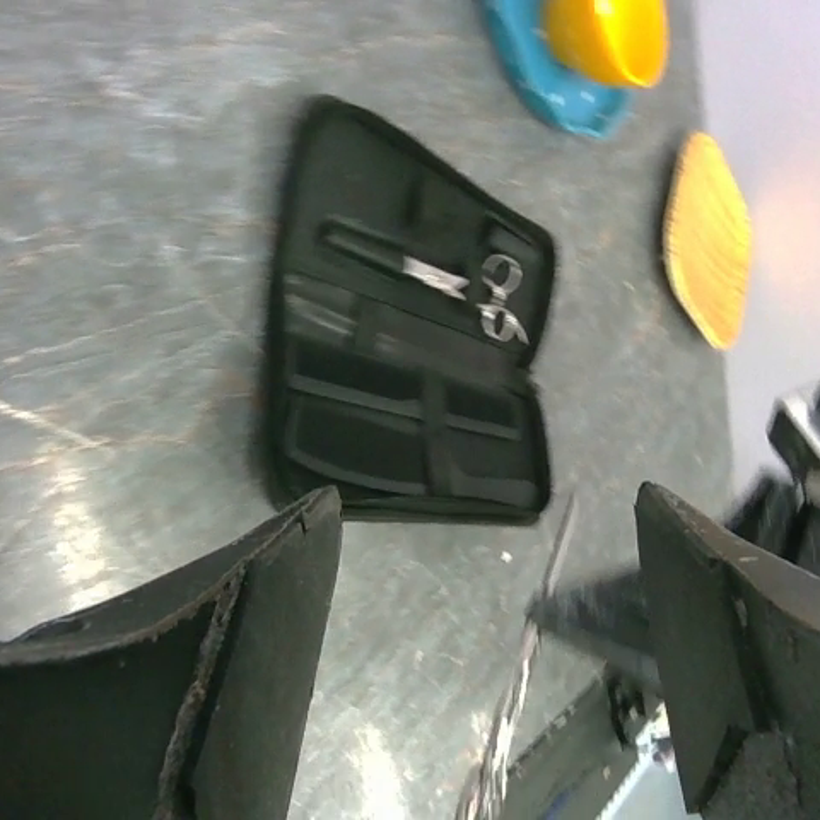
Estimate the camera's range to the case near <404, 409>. 37.4 centimeters
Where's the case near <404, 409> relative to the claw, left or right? left
